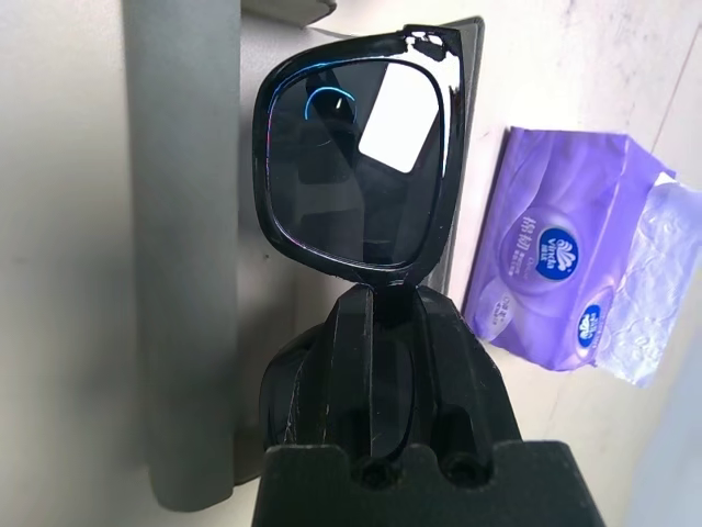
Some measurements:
### Depth to the black sunglasses located at column 358, row 155, please.
Roughly 10.8 centimeters

### What's the camera depth reading for pixel column 71, row 367?
Roughly 12.1 centimeters

### Work out how far pixel column 23, row 281 is from the camera's viewpoint.
Roughly 10.8 centimeters

### Which one is less deep in the scene, pixel column 438, row 275 or pixel column 191, row 290?
Pixel column 191, row 290

### distance from camera to pixel column 221, row 217?
Roughly 11.2 centimeters

